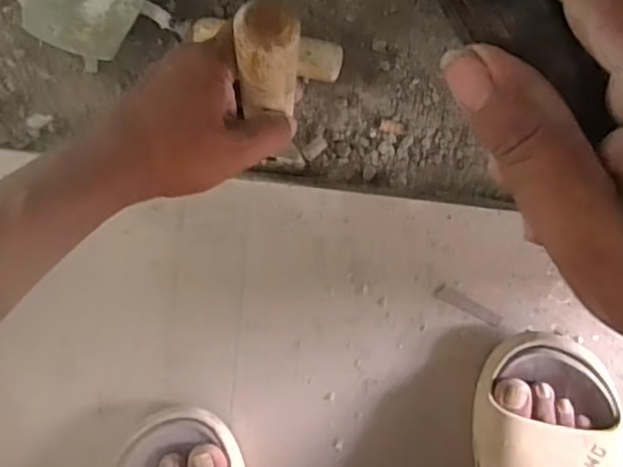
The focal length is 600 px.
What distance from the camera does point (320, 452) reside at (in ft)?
1.73

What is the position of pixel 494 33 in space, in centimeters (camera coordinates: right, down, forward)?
(5.2, -5.6, 16.0)

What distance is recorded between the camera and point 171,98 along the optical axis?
0.994 ft

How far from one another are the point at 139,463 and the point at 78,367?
91 millimetres

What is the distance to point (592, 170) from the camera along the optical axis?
15.6cm

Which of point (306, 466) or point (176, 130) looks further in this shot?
point (306, 466)

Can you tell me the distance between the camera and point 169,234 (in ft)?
1.61

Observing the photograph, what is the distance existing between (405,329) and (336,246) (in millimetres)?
87

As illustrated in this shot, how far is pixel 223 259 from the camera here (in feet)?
1.60

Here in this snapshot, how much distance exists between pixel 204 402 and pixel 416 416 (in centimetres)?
17.3

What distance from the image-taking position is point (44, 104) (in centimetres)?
51.1

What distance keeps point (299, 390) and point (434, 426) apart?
11.3 centimetres

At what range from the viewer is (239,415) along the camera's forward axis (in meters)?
0.52

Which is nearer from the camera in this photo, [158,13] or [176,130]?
[176,130]

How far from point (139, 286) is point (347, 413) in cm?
19.7

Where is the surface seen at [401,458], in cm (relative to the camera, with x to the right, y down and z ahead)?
(7.4, 17.9, 52.8)

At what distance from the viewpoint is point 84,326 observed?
52.1 centimetres

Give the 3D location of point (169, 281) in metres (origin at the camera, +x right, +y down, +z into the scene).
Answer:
(-0.114, 0.035, 0.499)

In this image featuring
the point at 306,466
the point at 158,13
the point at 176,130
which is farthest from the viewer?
the point at 306,466

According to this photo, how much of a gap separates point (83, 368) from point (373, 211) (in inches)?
10.73

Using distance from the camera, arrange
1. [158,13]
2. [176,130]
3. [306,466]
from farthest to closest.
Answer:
1. [306,466]
2. [158,13]
3. [176,130]

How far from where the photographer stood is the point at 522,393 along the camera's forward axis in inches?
18.12
